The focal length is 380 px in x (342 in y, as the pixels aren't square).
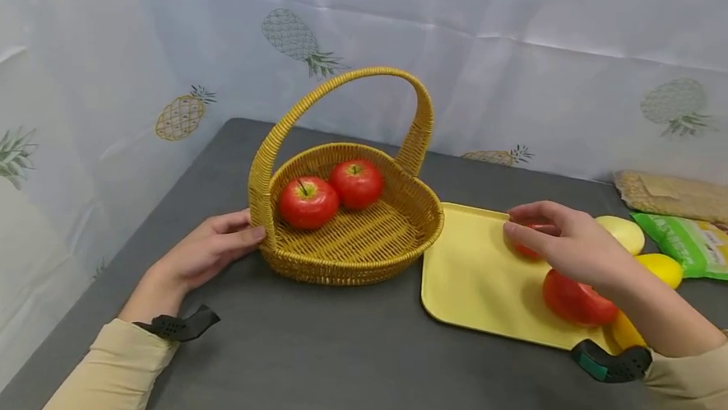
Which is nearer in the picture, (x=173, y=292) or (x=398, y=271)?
(x=173, y=292)

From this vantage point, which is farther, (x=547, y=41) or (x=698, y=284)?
(x=698, y=284)

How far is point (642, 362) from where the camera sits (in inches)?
13.54

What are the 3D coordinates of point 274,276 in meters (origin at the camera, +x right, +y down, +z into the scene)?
(-0.123, 0.108, 0.527)

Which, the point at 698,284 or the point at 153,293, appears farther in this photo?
the point at 698,284

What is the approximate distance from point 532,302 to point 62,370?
556 mm

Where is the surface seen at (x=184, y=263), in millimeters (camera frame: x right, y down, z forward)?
(-199, 71, 421)

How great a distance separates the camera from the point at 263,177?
0.37 meters

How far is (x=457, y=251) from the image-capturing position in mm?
574

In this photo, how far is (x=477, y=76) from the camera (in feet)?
1.95

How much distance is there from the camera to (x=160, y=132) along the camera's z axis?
698mm

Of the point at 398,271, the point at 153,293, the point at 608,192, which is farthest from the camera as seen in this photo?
the point at 608,192

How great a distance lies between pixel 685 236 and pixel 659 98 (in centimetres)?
24.4

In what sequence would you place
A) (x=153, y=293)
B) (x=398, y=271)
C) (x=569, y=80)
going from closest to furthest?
(x=153, y=293) < (x=398, y=271) < (x=569, y=80)

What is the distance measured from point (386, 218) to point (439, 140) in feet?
0.75

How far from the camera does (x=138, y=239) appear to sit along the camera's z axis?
1.723 feet

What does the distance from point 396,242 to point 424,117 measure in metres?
0.21

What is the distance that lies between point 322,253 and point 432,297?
163 mm

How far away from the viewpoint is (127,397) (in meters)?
0.35

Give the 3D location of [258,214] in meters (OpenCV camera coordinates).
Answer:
(-0.117, 0.011, 0.417)

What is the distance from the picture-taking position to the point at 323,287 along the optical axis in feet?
1.72

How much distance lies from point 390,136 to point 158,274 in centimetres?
46.3

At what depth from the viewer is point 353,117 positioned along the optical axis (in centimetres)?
70.6
